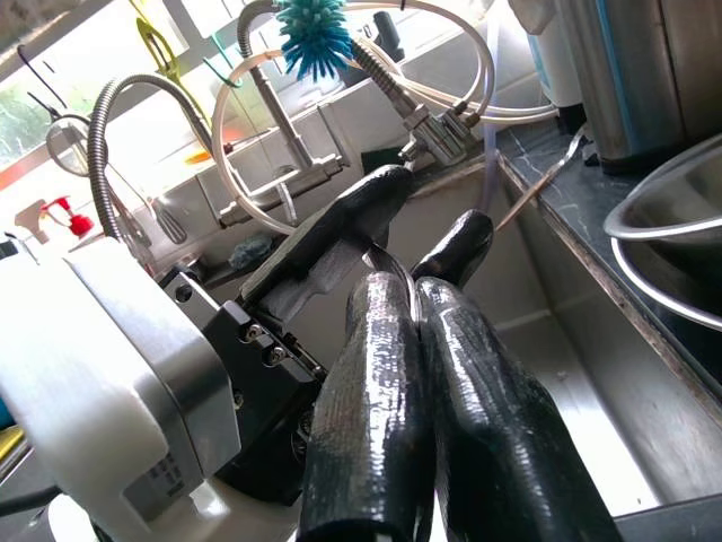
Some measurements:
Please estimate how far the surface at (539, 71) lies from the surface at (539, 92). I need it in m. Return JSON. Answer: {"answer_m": 0.056}
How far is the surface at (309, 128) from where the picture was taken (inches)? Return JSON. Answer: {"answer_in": 21.7}
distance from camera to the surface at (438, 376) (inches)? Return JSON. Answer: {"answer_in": 2.6}
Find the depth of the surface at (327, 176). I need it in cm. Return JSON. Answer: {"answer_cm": 55.1}
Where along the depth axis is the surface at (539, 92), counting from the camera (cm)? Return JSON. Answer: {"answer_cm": 48.8}
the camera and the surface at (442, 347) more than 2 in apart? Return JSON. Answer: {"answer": true}
